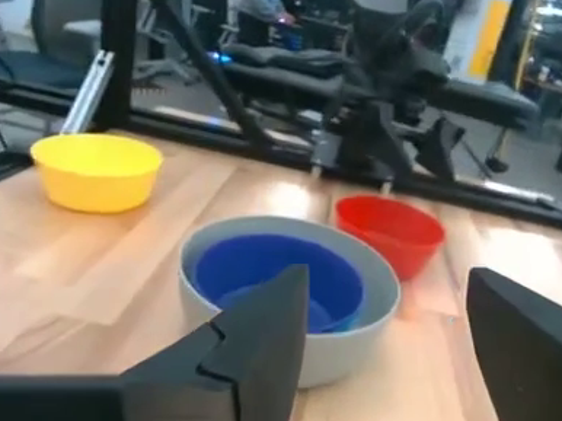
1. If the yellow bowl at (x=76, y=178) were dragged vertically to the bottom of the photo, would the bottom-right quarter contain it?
No
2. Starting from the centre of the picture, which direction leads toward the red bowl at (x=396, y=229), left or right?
Right
